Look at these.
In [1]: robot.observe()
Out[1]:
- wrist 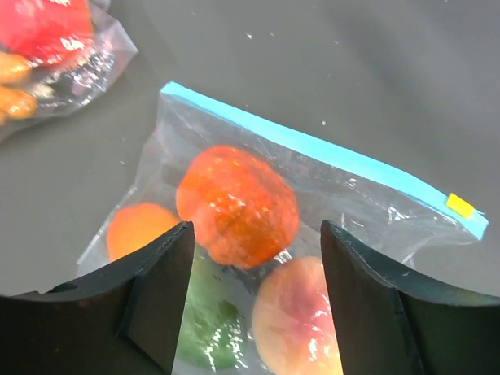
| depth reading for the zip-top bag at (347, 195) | 9.7 inches. |
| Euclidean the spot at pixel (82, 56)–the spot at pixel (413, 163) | 10.8 inches. |
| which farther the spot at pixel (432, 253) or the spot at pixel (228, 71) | The spot at pixel (228, 71). |
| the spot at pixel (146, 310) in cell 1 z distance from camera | 3.4 inches. |
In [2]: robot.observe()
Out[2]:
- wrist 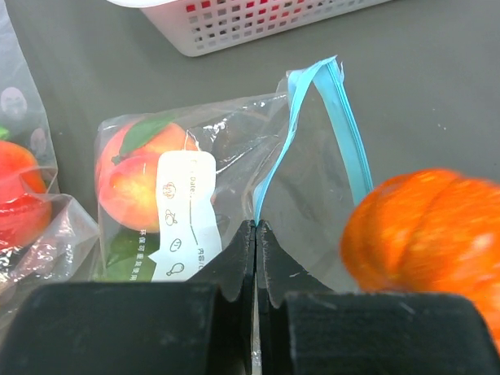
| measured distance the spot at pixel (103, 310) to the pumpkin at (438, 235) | 4.1 inches. |
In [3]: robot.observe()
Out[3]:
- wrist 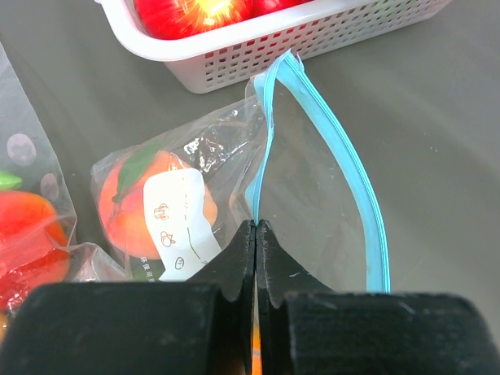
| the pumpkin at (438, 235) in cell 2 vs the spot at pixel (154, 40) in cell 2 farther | The spot at pixel (154, 40) in cell 2. |
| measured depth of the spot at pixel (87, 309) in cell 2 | 1.3 inches. |
